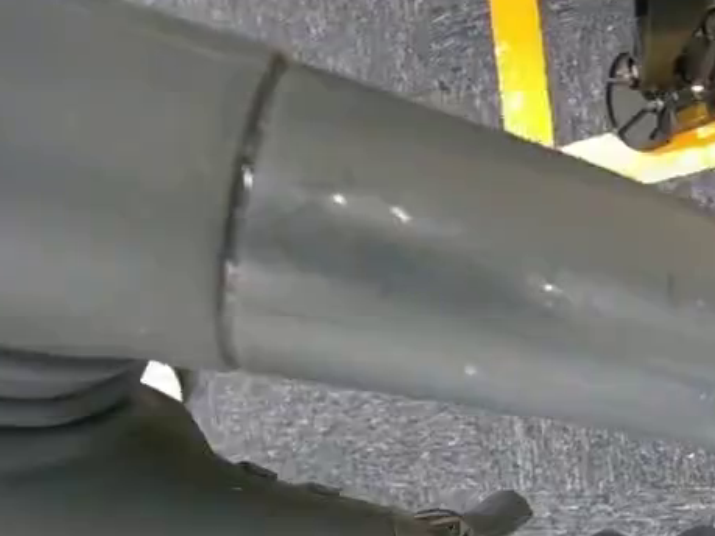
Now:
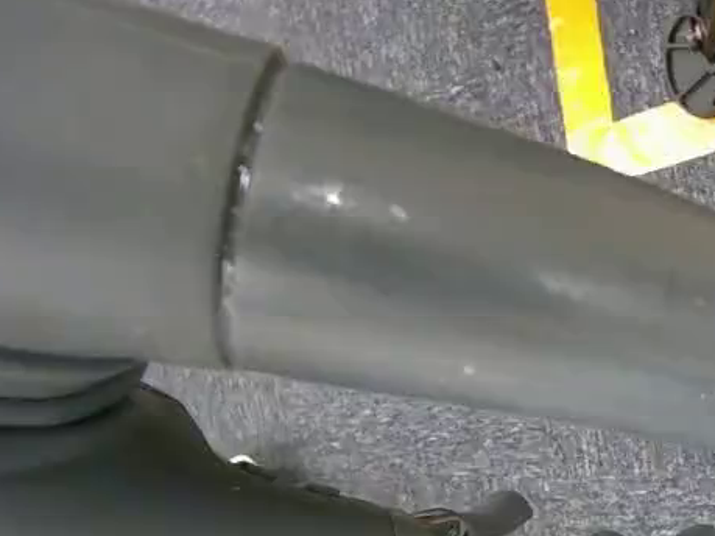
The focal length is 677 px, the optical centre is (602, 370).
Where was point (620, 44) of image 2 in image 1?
[563, 74]
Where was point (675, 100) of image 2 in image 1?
[613, 131]
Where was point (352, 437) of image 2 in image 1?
[288, 446]
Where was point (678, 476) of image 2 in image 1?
[608, 492]
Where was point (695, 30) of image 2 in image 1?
[632, 70]
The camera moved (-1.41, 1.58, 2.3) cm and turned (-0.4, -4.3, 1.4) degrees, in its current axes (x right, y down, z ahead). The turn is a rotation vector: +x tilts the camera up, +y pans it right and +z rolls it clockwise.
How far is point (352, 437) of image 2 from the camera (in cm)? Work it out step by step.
Match in image 1: (288, 446)
Lens distortion: small
Without the rotation = (288, 446) rotated by (0.4, 4.3, -1.4) degrees = (350, 446)
Shift in y = 446 - 437 = 9 px, too small to triangulate
Depth by eye ≈ 94.3 cm
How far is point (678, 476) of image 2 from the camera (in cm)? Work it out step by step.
Match in image 1: (608, 492)
Lens distortion: small
Without the rotation = (608, 492) rotated by (0.4, 4.3, -1.4) degrees = (662, 487)
Shift in x = 662 - 678 = -16 px
Pixels from centre = 662 - 602 = 60 px
Depth = (focal length × move right - pixels from centre × move ahead) / shift = (677 × (-1.41) - 60 × 2.3) / (-16) = (-954.57 - 138) / (-16) = -1092.57 / (-16) = 68.3 cm
